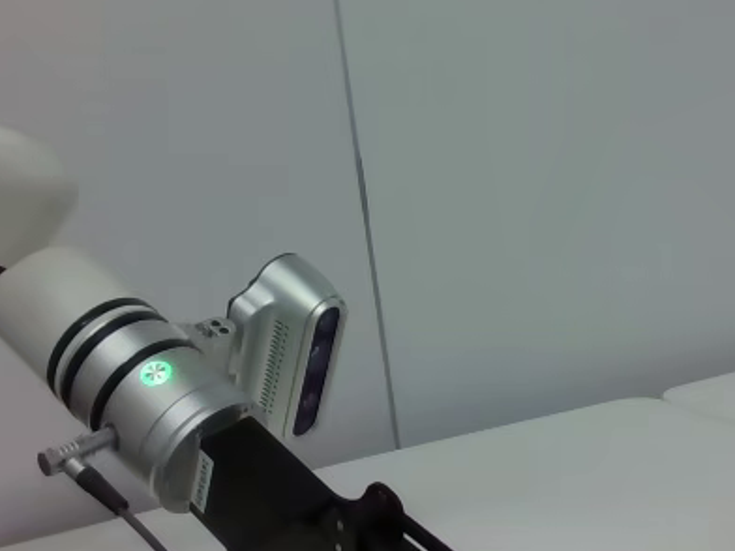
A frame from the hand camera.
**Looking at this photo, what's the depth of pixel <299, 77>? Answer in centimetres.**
90.5

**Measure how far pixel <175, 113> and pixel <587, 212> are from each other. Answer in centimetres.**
36.1

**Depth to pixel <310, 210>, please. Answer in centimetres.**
92.3

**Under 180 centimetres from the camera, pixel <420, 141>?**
yes

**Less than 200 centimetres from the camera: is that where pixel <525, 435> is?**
yes

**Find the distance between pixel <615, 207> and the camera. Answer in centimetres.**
98.7

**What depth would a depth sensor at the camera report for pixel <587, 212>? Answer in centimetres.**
98.1

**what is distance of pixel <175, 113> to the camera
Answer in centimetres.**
88.3

